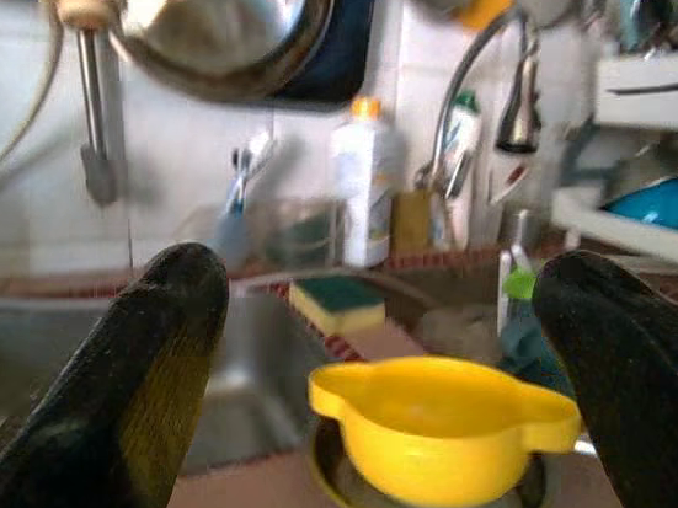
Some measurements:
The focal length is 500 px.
The surface at (135,144) sits 60.6 cm from the camera.
Of the surface at (206,22) and the surface at (450,219), the one in front from the camera's view is the surface at (206,22).
The Euclidean distance from the surface at (294,346) to the surface at (293,159) measures 27.2 cm.
